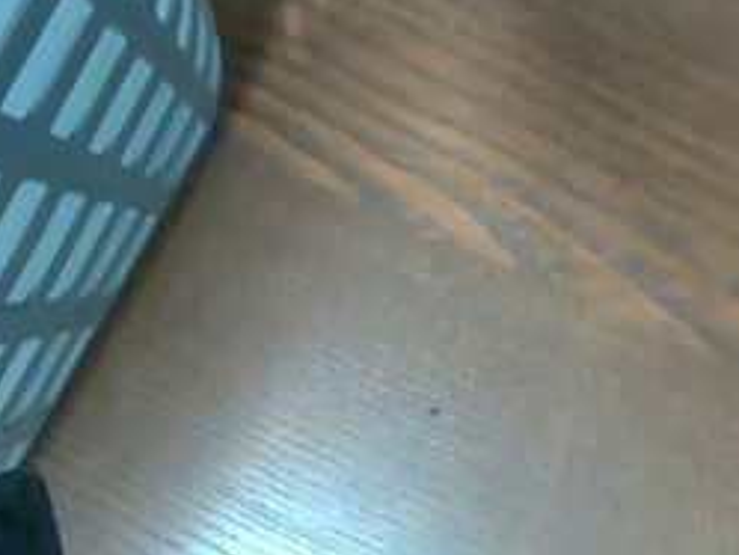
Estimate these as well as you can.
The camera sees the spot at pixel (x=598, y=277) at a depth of 0.327 m.
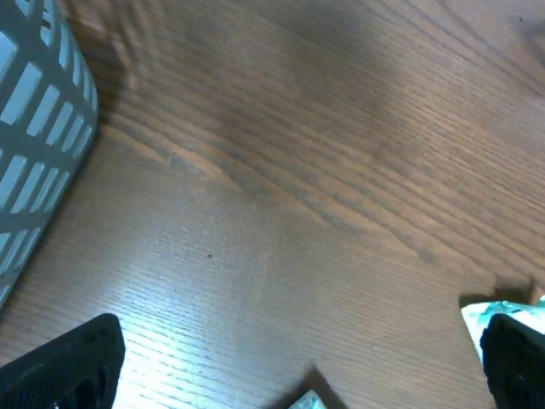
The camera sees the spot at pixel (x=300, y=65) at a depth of 0.314 m.
